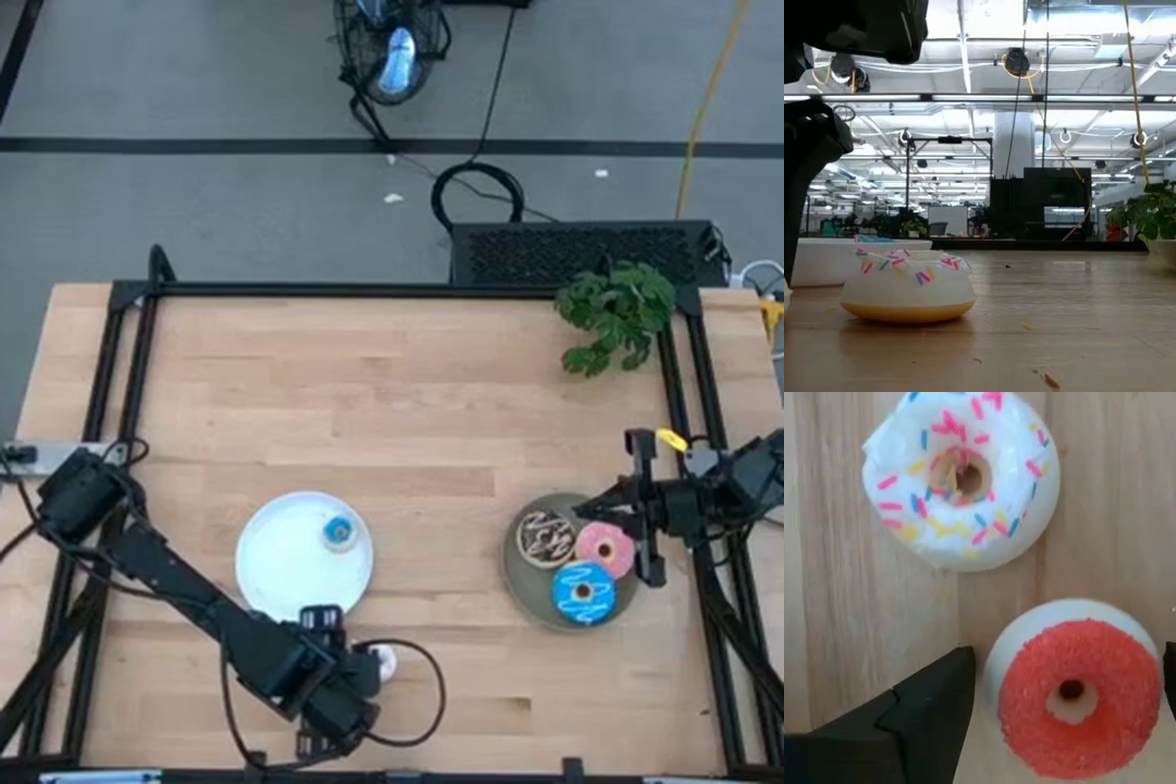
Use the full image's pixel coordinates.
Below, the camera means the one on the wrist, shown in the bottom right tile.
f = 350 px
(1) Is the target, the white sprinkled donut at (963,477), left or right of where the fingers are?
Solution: I'm going with left.
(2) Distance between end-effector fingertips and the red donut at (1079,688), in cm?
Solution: Something like 1.7 centimeters.
